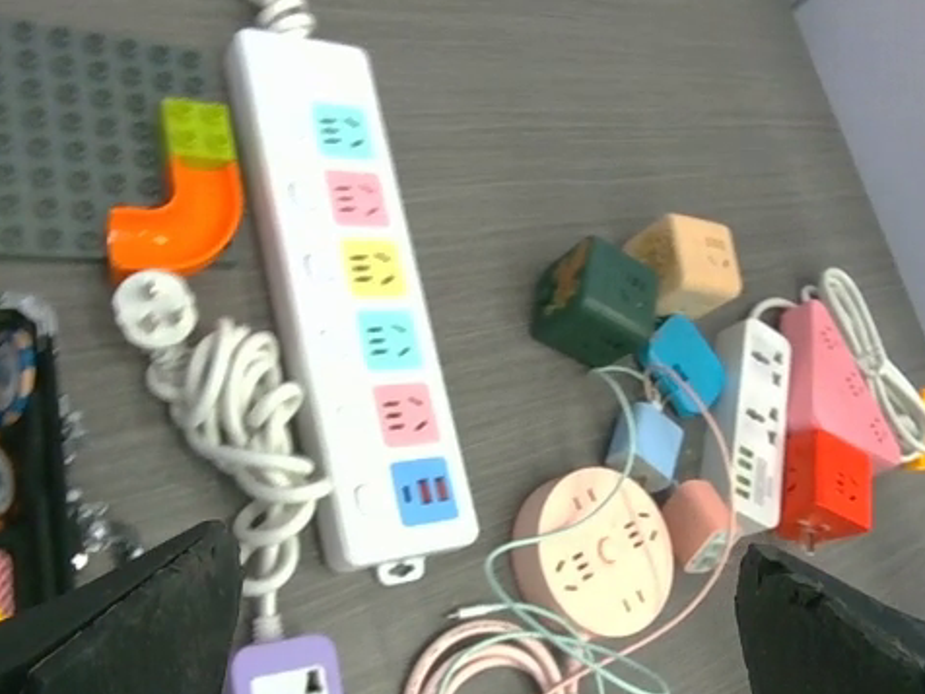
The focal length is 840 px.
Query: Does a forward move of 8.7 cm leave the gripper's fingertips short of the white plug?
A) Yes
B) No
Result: A)
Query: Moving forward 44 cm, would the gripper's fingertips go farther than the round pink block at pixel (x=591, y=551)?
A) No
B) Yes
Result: B)
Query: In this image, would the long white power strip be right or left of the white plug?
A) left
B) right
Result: B)
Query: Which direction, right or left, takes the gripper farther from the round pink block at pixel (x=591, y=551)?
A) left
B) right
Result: A)
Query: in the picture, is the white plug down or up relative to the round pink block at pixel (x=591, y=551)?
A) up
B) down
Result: A)
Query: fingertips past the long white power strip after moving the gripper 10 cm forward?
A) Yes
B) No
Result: B)
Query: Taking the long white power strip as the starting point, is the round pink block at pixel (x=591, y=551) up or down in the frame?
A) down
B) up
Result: A)
